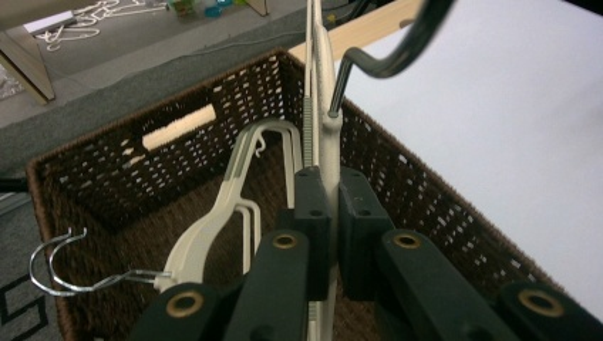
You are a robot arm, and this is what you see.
Let me know whether the basket at 427,185 is farther from the camera than 13 centimeters.
yep

Is the distance from the camera to the spot at 13,223 greater than the distance to the spot at 383,14?
yep

Estimate how far from the lens the spot at 491,118 is. Use cm. Answer in a sentence.
The spot at 491,118 is at a depth of 41.1 centimeters.

How much is the distance from the basket at 427,185 to the spot at 383,14, in cm? Answer in a sentence.
Measured in 3D, the distance from the basket at 427,185 to the spot at 383,14 is 46.8 centimeters.

What's the as-the-crow-flies distance from the spot at 292,34 to the spot at 491,118, in cm? Answer in a sentence.
A straight line from the spot at 292,34 to the spot at 491,118 would be 143.1 centimeters long.

Which one is less deep in the scene, the spot at 478,171 or the spot at 350,253? Answer in a sentence.
Looking at the spot at 478,171 and the spot at 350,253, the camera sits closer to the spot at 350,253.

Assess if the spot at 292,34 is at a larger distance from the camera than the spot at 546,216.
yep

